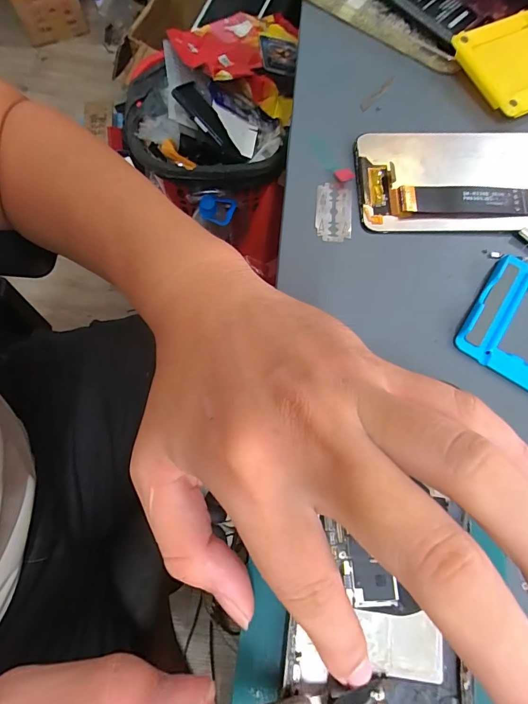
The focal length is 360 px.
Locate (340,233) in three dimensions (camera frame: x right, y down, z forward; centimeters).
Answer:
(4.6, -7.1, 21.8)

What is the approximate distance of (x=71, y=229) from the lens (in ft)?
0.775

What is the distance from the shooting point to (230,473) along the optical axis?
0.109m

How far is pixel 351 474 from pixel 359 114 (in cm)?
24.3

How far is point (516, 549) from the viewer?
3.57 inches

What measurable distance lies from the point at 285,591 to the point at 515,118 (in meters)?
0.306

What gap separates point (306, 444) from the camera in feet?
0.355

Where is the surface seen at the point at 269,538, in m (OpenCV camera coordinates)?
(0.002, 0.057, 0.111)

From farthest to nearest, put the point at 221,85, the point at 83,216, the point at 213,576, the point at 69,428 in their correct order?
the point at 221,85 → the point at 69,428 → the point at 83,216 → the point at 213,576

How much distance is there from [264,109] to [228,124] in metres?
0.108

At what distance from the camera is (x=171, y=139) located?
661 mm

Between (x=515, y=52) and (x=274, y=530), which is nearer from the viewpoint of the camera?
(x=274, y=530)

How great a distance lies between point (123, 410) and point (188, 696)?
33.2cm

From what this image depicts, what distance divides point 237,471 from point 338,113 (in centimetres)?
24.2

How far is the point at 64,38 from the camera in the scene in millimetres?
1295

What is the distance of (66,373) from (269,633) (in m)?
0.359

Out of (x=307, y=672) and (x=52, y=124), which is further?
(x=52, y=124)

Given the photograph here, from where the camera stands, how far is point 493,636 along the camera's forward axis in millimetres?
82

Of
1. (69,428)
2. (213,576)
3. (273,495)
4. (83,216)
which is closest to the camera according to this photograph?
(273,495)

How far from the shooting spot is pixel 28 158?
0.235 m

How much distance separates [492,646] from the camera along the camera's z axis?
0.268 ft

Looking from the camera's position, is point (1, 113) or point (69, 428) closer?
point (1, 113)

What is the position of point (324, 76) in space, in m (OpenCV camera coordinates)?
(0.042, -0.188, 0.249)
